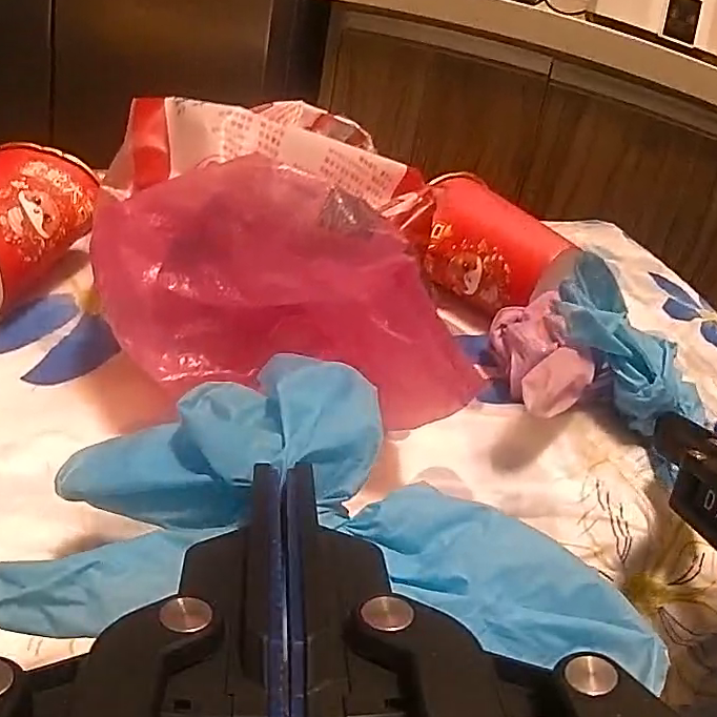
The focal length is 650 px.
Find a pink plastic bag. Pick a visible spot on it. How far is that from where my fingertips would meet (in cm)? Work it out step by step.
Where the fingertips would meet: at (281, 499), depth ≈ 13.1 cm
Pink plastic bag: at (231, 265), depth ≈ 19.9 cm
Ahead = object depth - fingertip depth = 19.9 - 13.1 = 6.8 cm
Right of the fingertips ≈ -1.5 cm
Down from the fingertips ≈ -5.5 cm
Straight-line distance = √(ahead² + right² + down²) = √(6.8² + (-1.5)² + (-5.5)²) = 8.9 cm
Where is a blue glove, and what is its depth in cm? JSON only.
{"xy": [465, 559], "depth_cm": 12.6}
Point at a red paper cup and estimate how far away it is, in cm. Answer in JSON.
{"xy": [21, 203], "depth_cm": 26.4}
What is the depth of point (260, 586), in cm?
8.9
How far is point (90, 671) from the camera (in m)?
0.07
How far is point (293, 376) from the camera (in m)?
0.15
